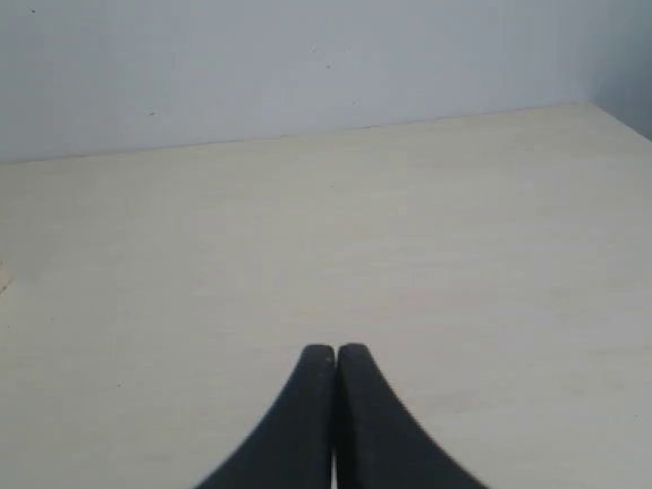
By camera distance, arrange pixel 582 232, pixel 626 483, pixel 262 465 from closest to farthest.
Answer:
pixel 262 465 < pixel 626 483 < pixel 582 232

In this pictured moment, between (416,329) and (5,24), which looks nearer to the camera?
(416,329)

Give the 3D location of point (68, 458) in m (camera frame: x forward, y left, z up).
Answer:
(0.324, 0.145, -0.121)

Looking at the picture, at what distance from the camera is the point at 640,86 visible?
73.6cm

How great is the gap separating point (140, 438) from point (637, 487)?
27.8 cm

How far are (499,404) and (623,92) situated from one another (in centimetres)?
56.9

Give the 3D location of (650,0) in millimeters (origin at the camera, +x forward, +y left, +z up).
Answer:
(662, -387, 291)

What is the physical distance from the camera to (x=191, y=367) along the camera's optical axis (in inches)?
14.90

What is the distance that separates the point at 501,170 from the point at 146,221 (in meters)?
0.370

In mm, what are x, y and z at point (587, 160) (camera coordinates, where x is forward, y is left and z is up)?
(620, -291, 93)

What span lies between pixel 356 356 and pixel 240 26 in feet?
1.933

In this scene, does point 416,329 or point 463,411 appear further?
point 416,329

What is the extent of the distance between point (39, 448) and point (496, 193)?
441mm

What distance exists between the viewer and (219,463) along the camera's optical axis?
0.320 metres

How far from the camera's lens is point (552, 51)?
2.260 feet

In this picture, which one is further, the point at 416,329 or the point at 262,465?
the point at 416,329

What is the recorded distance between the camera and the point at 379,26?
2.106ft

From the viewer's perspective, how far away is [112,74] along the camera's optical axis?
64.1 centimetres

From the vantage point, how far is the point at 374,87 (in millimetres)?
687

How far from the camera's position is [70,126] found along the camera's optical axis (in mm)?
670

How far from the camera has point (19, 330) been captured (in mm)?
409

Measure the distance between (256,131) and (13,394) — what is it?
1.411ft

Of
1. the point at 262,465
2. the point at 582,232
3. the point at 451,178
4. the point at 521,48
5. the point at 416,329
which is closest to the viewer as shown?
the point at 262,465
